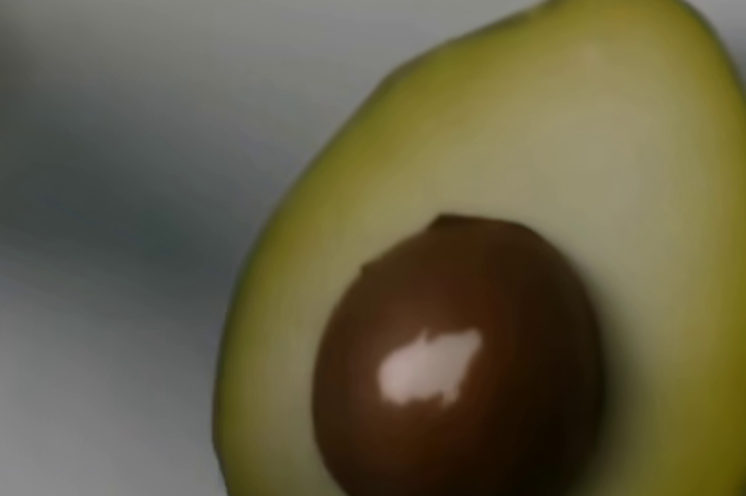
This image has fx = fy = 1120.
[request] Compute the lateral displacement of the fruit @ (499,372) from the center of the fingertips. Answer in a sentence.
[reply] Measured left/right from the fingertips, the fruit @ (499,372) sits 15mm right.
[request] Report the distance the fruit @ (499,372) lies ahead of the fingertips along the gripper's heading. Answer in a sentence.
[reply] The forward distance from the fingertips along the tool axis to the fruit @ (499,372) is 11mm.
